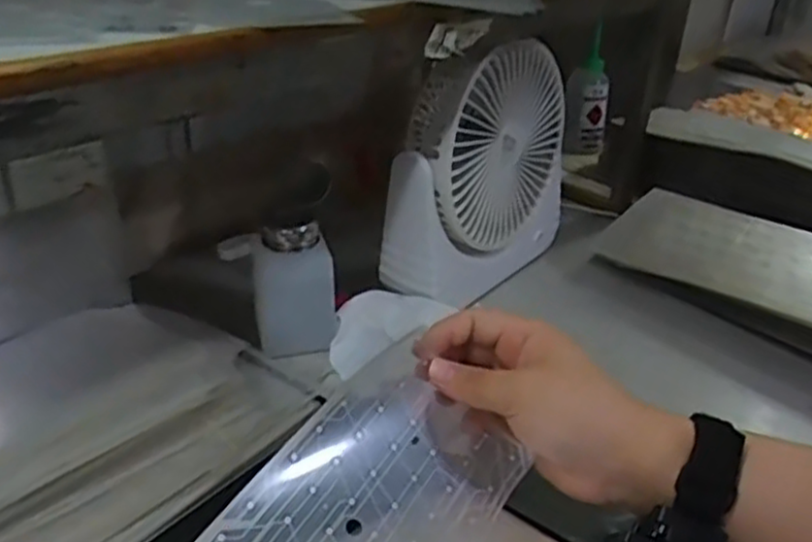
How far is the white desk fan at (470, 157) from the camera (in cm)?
60.0
